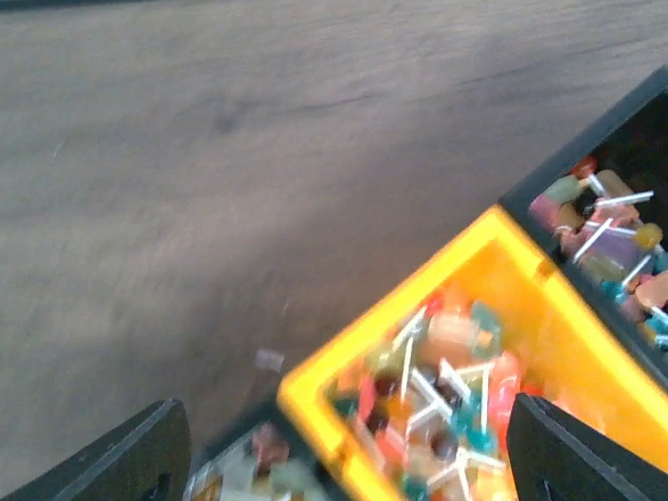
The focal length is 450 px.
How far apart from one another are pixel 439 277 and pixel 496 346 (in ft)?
0.278

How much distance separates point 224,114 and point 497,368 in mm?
219

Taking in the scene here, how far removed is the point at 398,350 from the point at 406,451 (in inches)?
2.01

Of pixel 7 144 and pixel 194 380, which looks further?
pixel 7 144

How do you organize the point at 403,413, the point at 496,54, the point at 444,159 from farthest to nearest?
1. the point at 496,54
2. the point at 444,159
3. the point at 403,413

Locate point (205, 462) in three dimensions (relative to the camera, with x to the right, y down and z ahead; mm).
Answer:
(-48, 79, 164)

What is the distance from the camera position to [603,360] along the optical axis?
0.179m

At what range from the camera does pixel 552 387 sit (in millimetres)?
231

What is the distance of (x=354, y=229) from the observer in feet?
0.874

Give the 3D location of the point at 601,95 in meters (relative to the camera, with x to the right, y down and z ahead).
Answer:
(0.185, -0.107, 0.302)

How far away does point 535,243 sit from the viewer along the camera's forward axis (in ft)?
0.620

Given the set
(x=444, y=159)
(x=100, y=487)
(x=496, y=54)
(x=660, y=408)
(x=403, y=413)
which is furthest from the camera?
(x=496, y=54)

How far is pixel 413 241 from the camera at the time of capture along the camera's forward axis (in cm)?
26.7

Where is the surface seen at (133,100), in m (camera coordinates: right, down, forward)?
(-0.123, -0.092, 0.277)

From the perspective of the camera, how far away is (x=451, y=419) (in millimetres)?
227

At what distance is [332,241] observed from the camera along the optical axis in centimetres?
26.4

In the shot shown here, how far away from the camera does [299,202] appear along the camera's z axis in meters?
0.268

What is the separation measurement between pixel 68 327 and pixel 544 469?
9.66 inches

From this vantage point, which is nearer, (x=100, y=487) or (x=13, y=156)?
(x=100, y=487)

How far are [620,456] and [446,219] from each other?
21.6 cm

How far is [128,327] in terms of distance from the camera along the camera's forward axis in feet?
0.800

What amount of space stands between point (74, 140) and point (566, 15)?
1.117 ft
